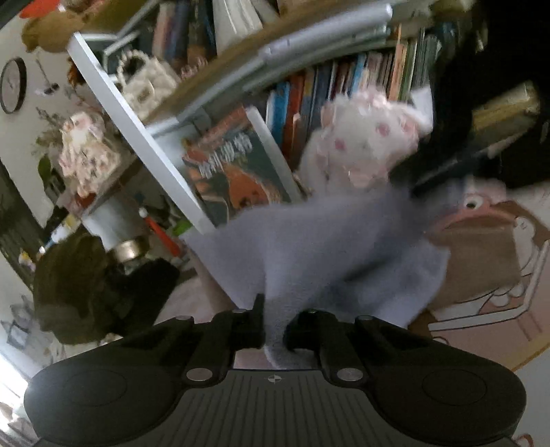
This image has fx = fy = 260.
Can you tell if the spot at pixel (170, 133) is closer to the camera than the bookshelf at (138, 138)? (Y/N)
N.
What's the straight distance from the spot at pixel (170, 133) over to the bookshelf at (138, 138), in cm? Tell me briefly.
From the spot at pixel (170, 133) to the bookshelf at (138, 138) it is 12.8 cm.
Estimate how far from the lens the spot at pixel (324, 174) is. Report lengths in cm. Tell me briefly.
The range from the camera to the spot at pixel (324, 174) is 36.1 cm.
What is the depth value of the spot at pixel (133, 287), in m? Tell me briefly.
The spot at pixel (133, 287) sits 0.538 m from the camera.
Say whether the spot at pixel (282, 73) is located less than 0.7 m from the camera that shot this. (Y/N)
Y.
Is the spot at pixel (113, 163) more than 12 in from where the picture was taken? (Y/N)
Y.
